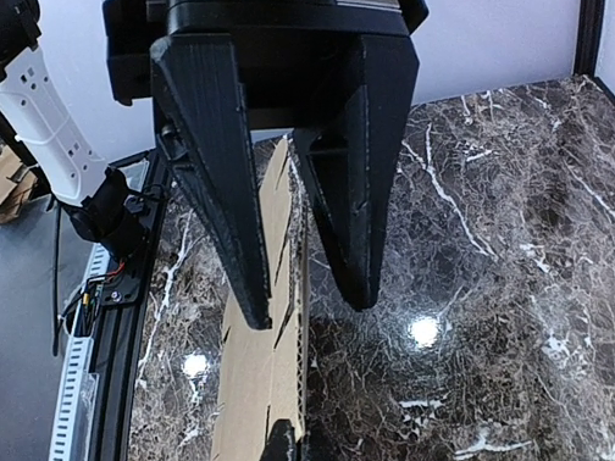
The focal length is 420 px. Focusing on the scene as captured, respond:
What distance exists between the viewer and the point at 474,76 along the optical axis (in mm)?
611

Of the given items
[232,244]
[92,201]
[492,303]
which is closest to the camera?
[232,244]

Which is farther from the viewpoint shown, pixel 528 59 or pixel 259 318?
pixel 528 59

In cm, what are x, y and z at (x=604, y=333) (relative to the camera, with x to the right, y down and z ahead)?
(29.4, 10.3, 33.4)

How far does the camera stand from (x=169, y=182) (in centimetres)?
64.8

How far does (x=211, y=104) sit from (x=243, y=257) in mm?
39

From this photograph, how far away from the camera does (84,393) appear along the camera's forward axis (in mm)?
447

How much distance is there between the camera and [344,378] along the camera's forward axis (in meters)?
0.392

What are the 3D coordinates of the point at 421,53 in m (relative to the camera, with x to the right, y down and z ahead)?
(0.174, -0.268, 0.580)

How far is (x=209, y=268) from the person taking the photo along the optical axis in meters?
0.518

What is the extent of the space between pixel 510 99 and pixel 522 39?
0.373ft

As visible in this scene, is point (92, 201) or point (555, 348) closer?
point (555, 348)

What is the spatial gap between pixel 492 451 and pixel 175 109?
1.205 feet

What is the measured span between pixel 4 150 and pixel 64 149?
766mm

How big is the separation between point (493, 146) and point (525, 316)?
0.241 m

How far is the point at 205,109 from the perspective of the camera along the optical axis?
9.5cm

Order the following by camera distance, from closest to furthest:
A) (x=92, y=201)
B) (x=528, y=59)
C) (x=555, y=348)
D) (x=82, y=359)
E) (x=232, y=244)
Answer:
1. (x=232, y=244)
2. (x=555, y=348)
3. (x=92, y=201)
4. (x=82, y=359)
5. (x=528, y=59)

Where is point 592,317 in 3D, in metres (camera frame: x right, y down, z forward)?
(0.286, 0.088, 0.348)

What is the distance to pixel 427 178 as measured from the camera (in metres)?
0.509

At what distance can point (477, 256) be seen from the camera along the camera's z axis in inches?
16.84

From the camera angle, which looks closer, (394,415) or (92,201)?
(394,415)

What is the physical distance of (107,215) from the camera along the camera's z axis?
0.476 m

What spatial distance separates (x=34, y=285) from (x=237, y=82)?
674 millimetres
